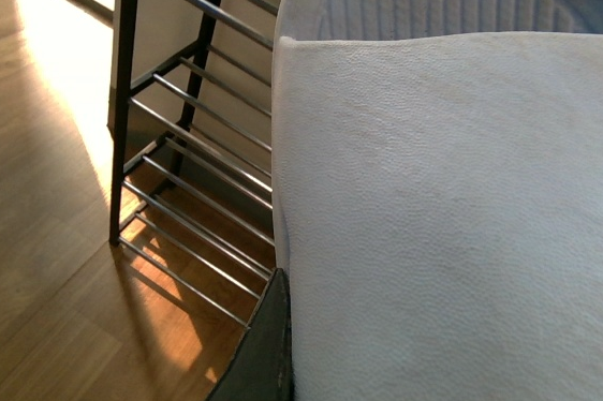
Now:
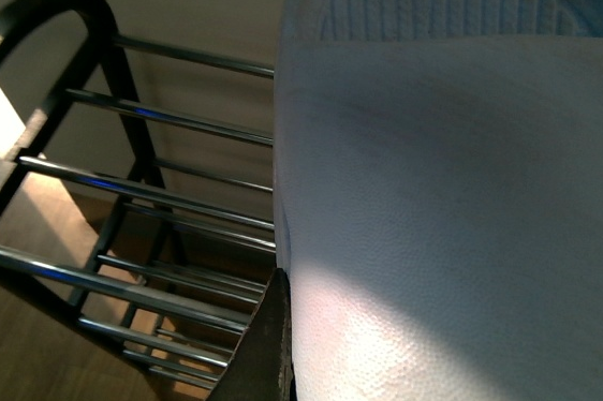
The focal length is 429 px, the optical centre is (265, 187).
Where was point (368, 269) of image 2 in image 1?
moved
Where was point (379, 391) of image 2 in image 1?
on the gripper
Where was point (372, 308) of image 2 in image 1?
moved
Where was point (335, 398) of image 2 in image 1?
on the gripper
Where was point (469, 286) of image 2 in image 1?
moved
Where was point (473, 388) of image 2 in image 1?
moved
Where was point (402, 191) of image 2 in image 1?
moved
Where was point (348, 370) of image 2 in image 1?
on the gripper
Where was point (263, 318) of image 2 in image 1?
on the gripper
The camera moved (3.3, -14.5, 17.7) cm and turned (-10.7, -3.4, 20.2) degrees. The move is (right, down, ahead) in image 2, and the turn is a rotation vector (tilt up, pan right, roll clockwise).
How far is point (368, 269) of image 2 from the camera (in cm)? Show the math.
Match in image 1: it moved, so can't triangulate
Depth by eye ≈ 7.0 cm
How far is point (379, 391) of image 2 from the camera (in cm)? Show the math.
Match in image 1: it moves with the camera, so can't triangulate
Depth by eye ≈ 6.1 cm
